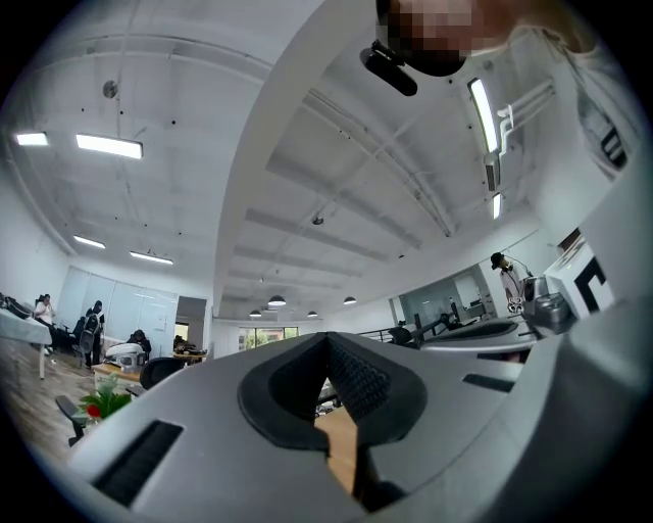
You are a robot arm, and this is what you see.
(1) Tell me which of point (382, 308) and point (397, 158) is more distant from the lens.
Solution: Point (382, 308)
(2) Does point (269, 200) sit beyond the 7 m mark from the camera?
Solution: No
(3) Straight-line distance, point (362, 160) to point (382, 308)?
Solution: 5.61 m
